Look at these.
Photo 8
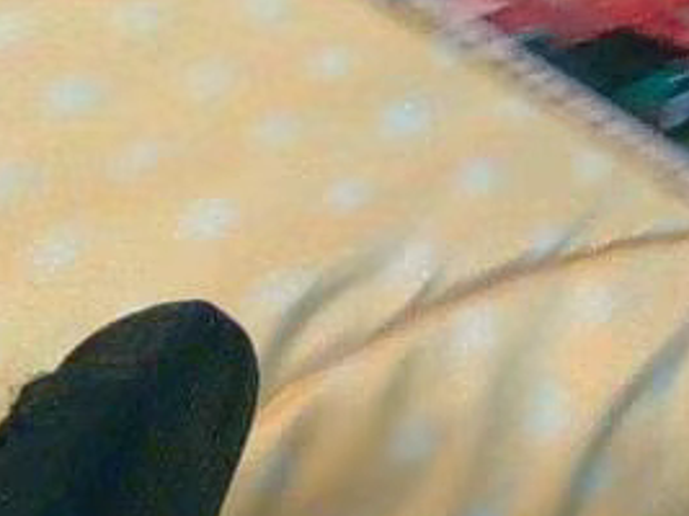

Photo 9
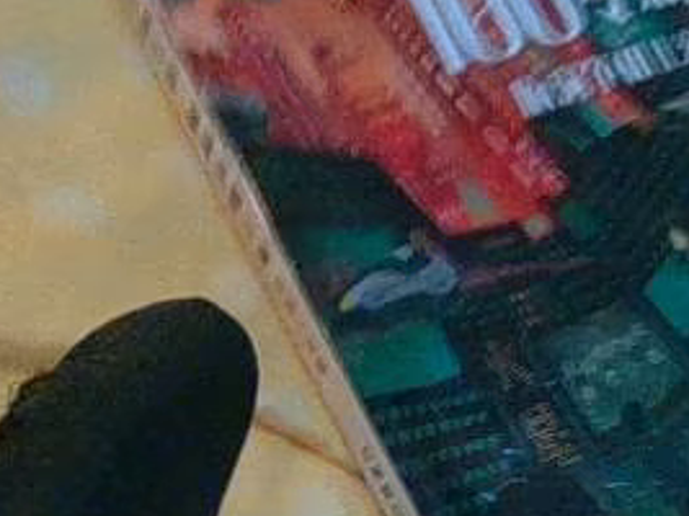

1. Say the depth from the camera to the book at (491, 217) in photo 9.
21.1 centimeters.
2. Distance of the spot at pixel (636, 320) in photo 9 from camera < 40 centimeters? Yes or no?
Yes.
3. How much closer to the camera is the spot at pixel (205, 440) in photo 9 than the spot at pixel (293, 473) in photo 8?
13.4 centimeters.
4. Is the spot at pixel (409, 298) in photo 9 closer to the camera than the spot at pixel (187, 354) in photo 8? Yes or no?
No.
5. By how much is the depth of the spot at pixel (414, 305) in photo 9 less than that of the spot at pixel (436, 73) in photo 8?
6.7 centimeters.
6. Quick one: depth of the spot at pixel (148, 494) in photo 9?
7.9 centimeters.
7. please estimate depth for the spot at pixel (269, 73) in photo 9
20.4 centimeters.
